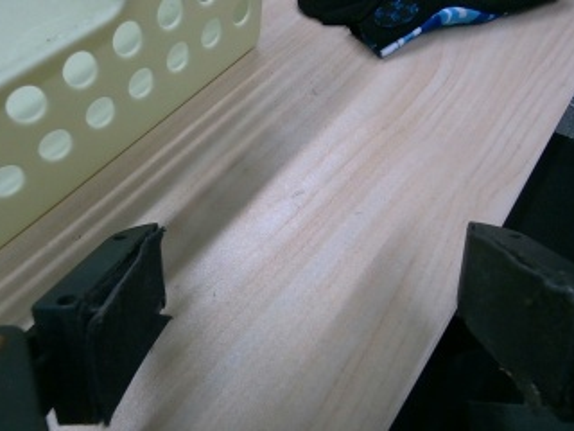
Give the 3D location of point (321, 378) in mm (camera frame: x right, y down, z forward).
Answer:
(9, 43, 103)

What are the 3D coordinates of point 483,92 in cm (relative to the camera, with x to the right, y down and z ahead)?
(7.9, -4.9, 15.6)

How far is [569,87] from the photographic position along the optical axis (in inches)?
6.36

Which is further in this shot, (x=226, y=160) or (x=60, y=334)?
(x=226, y=160)

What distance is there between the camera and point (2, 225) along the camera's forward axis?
0.346ft

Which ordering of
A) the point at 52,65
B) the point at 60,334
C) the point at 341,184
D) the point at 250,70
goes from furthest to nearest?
the point at 250,70
the point at 341,184
the point at 52,65
the point at 60,334

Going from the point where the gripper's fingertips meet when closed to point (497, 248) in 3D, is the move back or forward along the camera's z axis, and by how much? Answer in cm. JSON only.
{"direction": "back", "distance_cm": 3.5}

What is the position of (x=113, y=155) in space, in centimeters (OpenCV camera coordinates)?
(-5.6, -2.0, 12.6)

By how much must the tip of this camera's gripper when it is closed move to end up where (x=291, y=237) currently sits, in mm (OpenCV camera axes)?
(-7, -1, 7)

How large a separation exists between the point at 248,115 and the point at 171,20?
4.2 cm

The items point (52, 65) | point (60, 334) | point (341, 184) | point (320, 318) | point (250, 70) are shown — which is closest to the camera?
point (60, 334)

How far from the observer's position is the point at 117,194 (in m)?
0.123

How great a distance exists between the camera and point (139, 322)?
0.258 feet

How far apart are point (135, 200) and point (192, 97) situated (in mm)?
46

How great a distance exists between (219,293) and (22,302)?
5.4cm

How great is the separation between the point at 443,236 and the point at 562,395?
0.067 metres

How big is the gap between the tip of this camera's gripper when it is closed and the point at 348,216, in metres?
0.018

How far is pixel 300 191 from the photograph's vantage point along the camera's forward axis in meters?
0.129

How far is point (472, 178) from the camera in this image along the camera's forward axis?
136 mm

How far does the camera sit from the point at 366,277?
117mm

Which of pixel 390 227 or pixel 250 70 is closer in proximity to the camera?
pixel 390 227

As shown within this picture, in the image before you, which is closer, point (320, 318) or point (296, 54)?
point (320, 318)

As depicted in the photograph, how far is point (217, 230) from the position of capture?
0.120 m

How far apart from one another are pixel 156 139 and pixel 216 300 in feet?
0.200

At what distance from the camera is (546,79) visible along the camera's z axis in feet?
0.533

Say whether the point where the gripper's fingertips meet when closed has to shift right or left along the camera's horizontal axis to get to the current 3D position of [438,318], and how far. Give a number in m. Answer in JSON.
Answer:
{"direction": "right", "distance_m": 0.036}
